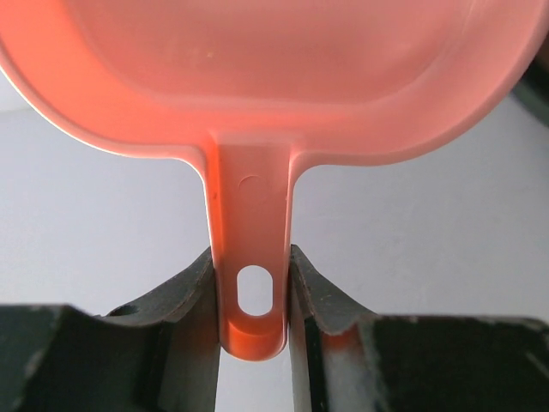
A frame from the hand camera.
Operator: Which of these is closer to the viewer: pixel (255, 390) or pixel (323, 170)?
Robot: Should be pixel (255, 390).
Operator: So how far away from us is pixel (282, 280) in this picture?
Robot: Maybe 12 centimeters.
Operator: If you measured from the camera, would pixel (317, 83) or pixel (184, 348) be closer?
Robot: Pixel (184, 348) is closest.
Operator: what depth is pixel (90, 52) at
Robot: Its depth is about 11 centimeters.
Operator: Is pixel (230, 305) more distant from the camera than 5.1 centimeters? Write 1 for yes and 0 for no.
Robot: 1
